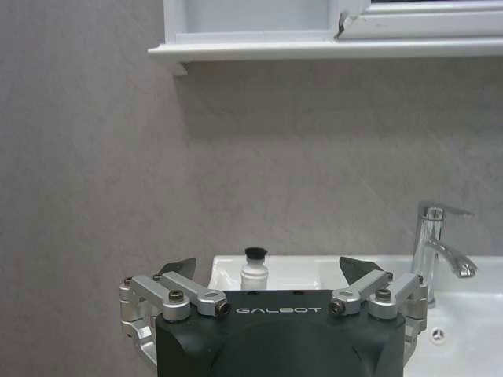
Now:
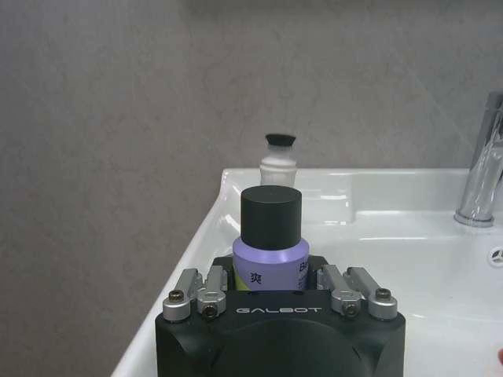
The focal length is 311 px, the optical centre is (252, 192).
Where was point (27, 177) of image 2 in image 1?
[46, 261]
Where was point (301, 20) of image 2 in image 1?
[276, 142]
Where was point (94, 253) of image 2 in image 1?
[99, 327]
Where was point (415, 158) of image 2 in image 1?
[372, 246]
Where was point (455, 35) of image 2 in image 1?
[394, 155]
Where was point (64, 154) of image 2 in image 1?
[80, 241]
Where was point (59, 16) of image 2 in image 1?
[86, 136]
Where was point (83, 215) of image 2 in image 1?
[92, 293]
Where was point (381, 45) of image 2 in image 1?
[338, 161]
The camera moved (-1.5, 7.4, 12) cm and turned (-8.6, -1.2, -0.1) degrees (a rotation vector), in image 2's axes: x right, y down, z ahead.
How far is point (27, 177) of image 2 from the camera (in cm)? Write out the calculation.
In image 1: (46, 261)
Lens distortion: small
With the camera's turn undone = (46, 261) rotated by (8.6, 1.2, 0.1) degrees = (59, 212)
Disparity in y = 212 - 177 = 35 px
Pixels from centre = 212 - 192 = 20 px
Depth = (focal length · move down - pixels from centre · move ahead) / disparity = (311 · 7.4 - 20 · 12) / 35 = (2301.4 - 240) / 35 = 2061.4 / 35 = 58.9 cm
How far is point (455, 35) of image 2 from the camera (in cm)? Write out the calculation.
In image 1: (394, 155)
Lens distortion: small
With the camera's turn undone = (394, 155) rotated by (8.6, 1.2, 0.1) degrees = (406, 106)
Disparity in y = 106 - 35 = 71 px
Pixels from centre = 106 - 192 = -86 px
Depth = (focal length · move down - pixels from centre · move ahead) / disparity = (311 · 7.4 - (-86) · 12) / 71 = (2301.4 - (-1032)) / 71 = 3333.4 / 71 = 46.9 cm
